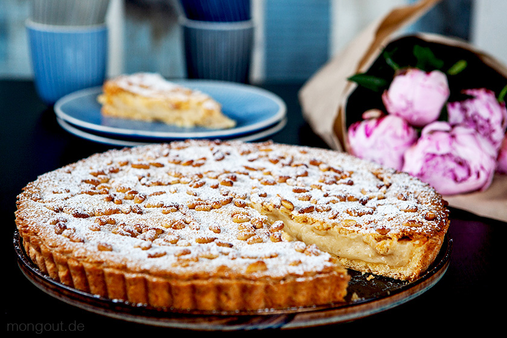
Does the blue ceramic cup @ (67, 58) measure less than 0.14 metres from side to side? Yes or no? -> yes
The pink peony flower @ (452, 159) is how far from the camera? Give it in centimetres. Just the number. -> 61.4
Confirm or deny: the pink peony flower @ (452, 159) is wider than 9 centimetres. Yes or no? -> no
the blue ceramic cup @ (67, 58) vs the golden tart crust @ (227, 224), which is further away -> blue ceramic cup
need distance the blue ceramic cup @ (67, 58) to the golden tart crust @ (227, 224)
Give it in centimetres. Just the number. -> 36.9
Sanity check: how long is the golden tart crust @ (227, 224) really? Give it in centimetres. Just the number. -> 26.9
